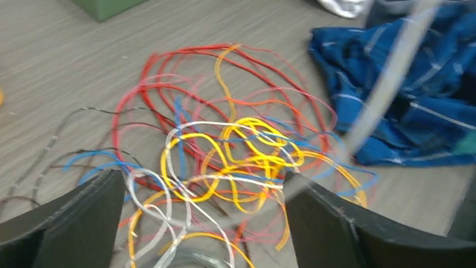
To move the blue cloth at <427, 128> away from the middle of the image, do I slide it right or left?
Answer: Right
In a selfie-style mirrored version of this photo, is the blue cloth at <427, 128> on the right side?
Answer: No
